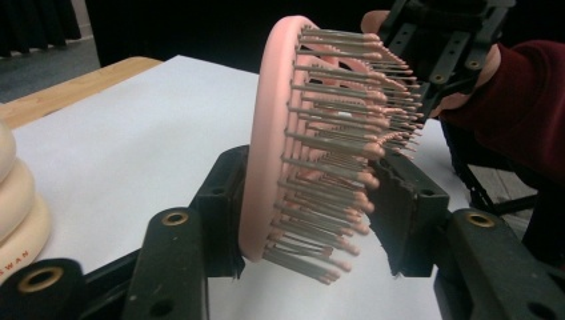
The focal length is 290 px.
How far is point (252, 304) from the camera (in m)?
0.20
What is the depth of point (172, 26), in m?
1.12
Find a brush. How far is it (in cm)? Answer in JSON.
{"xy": [336, 116], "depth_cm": 7.5}
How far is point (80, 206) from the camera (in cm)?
24.7
